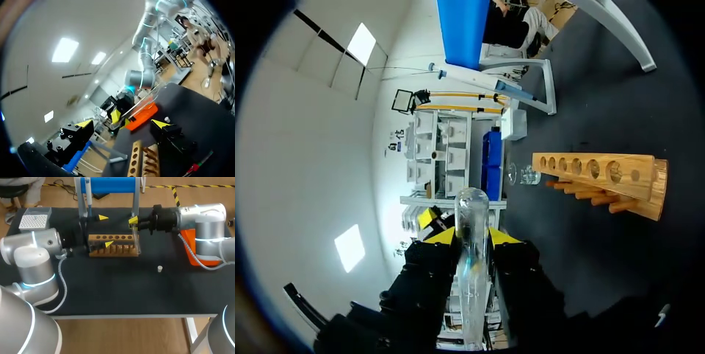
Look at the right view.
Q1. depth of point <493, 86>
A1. 0.9 ft

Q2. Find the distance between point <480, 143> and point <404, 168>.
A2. 4.3 ft

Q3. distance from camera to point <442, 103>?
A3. 7.3 ft

